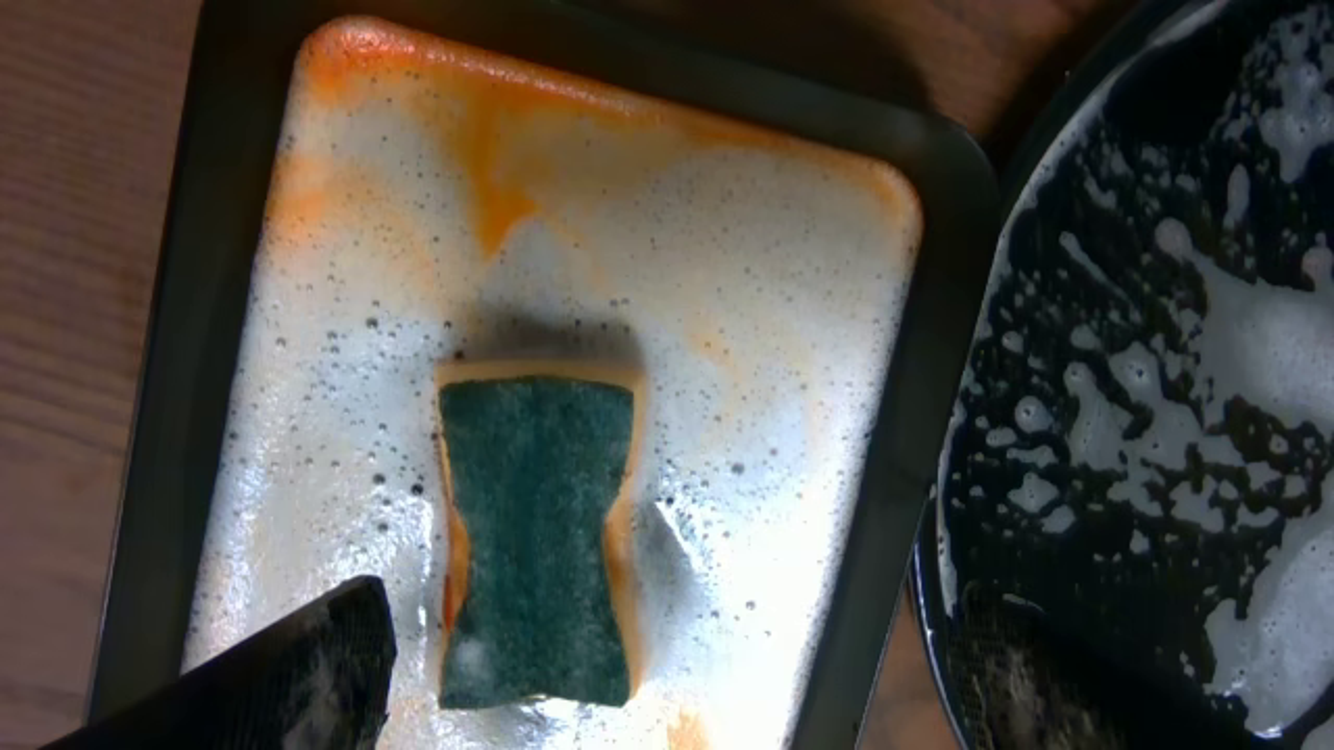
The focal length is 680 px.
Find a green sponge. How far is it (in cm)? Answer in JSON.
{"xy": [536, 530], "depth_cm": 17.0}
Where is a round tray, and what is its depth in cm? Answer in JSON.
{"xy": [1170, 376], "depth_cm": 22.1}
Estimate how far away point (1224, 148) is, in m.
0.214
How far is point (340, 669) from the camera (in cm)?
8.2
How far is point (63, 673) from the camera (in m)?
0.189
